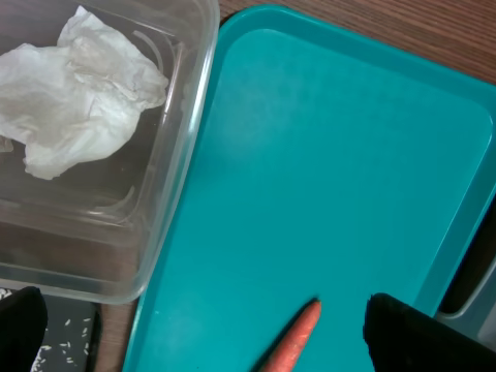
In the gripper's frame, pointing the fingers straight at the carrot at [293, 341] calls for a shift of 8.5 centimeters right and 20.8 centimeters down.
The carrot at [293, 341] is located 27.4 centimeters from the end effector's fingertips.
